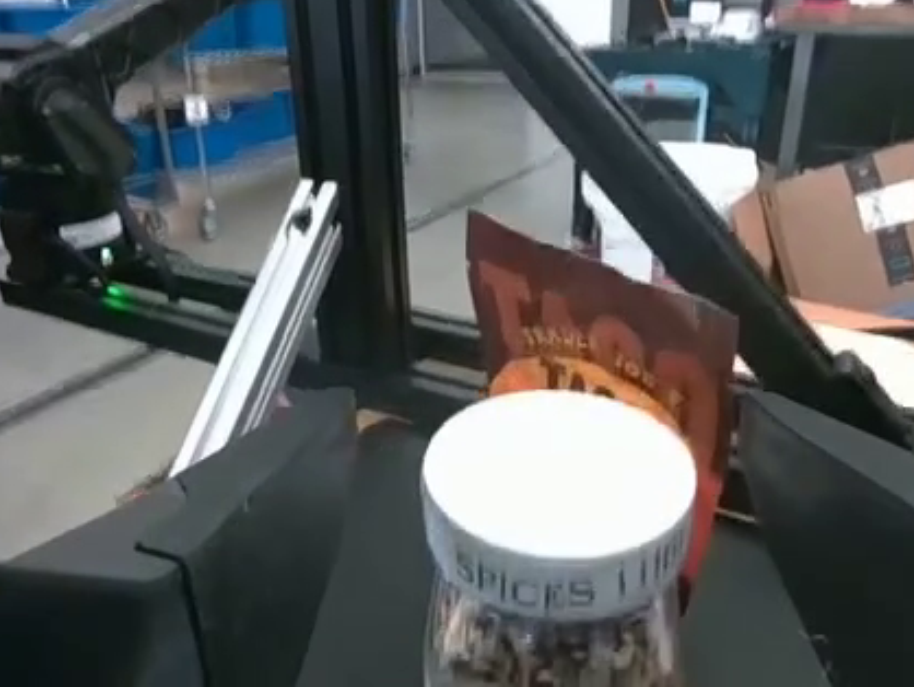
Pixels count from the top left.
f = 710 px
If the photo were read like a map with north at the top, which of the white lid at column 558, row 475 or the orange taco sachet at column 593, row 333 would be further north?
the orange taco sachet

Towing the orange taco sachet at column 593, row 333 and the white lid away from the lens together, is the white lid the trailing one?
yes

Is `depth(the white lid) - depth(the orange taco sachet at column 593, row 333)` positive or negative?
negative

